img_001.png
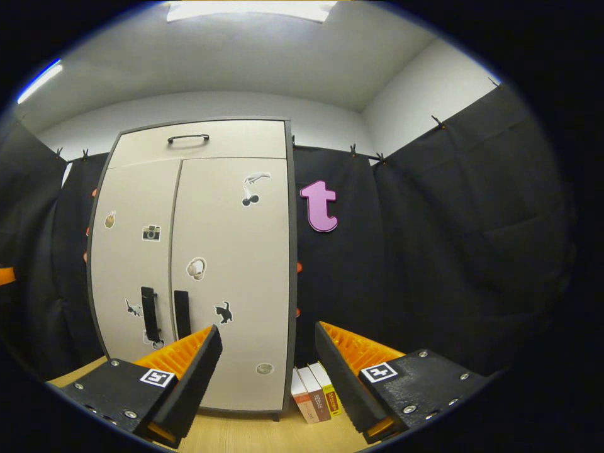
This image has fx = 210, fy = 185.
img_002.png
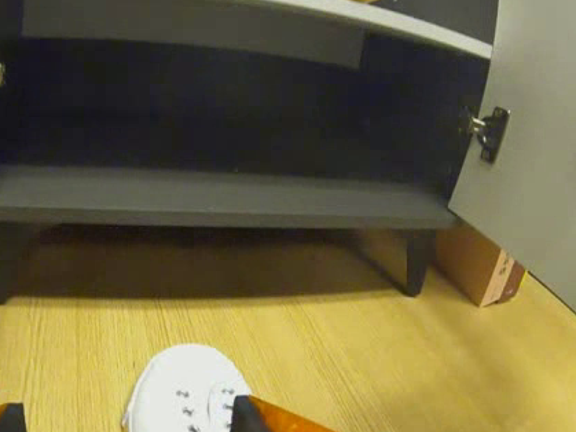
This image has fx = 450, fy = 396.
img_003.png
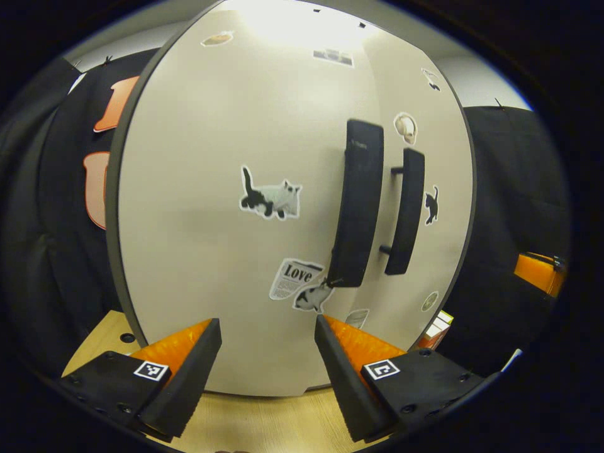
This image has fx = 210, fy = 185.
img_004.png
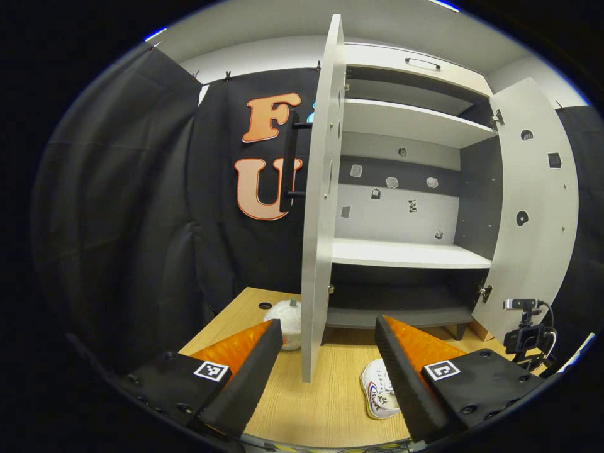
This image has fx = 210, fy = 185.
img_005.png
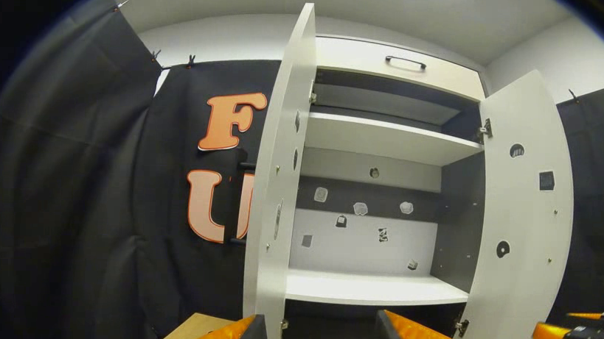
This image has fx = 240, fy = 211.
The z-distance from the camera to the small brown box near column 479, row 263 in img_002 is 0.562 m.
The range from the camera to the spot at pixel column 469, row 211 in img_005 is 0.554 m.
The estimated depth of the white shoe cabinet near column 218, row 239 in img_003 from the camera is 0.177 m.
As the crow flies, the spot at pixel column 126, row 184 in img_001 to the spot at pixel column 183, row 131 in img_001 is 0.236 m.
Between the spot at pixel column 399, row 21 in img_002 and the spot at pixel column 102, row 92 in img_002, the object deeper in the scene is the spot at pixel column 102, row 92 in img_002.
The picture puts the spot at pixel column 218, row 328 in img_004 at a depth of 0.587 m.
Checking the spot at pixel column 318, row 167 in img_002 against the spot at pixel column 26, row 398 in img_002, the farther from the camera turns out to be the spot at pixel column 318, row 167 in img_002.
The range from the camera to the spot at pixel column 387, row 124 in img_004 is 0.569 m.
